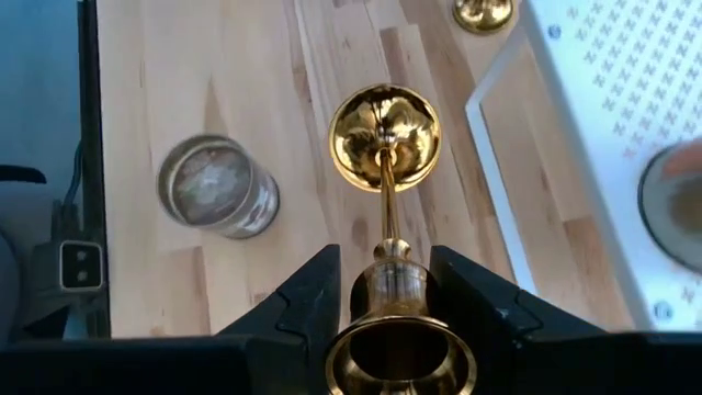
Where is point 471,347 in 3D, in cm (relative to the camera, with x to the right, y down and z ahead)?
(2.4, 3.2, 7.6)

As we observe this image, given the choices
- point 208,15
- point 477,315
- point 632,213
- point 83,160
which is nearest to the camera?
point 477,315

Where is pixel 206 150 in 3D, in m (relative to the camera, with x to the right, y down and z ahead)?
(-0.128, -0.039, 0.299)

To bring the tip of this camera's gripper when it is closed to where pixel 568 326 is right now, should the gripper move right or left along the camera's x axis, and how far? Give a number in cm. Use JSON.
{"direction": "right", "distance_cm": 2.5}

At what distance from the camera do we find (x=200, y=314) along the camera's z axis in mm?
338

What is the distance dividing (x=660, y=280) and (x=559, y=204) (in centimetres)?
17.5

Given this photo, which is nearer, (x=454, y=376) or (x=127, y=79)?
(x=454, y=376)

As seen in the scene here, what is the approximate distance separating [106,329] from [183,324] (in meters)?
0.07

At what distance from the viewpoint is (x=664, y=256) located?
7.51 inches

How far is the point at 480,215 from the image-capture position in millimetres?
354

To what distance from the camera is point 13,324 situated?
49.0 centimetres

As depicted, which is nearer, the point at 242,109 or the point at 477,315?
the point at 477,315

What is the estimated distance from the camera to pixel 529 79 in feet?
1.26

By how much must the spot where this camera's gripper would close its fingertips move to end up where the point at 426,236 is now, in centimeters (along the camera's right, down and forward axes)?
(5.6, 2.0, 24.1)

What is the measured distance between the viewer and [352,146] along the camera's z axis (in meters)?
0.21

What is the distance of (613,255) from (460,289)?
0.554 feet

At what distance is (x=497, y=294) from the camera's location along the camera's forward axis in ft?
0.24

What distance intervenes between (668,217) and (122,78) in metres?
0.49

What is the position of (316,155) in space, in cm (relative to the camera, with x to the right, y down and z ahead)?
(-4.3, -4.4, 37.0)

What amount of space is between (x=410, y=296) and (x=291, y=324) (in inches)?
1.22

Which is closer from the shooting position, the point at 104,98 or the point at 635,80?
the point at 635,80

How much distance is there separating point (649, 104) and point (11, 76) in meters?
1.68

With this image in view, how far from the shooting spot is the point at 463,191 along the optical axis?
0.36m

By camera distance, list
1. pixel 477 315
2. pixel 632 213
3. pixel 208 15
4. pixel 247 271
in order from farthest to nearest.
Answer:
pixel 208 15 → pixel 247 271 → pixel 632 213 → pixel 477 315

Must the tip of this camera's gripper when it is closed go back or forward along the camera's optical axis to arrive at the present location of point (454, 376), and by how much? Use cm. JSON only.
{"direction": "back", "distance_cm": 2.9}

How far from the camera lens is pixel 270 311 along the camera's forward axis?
0.214 feet

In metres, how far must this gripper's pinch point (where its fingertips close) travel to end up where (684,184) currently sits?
0.16
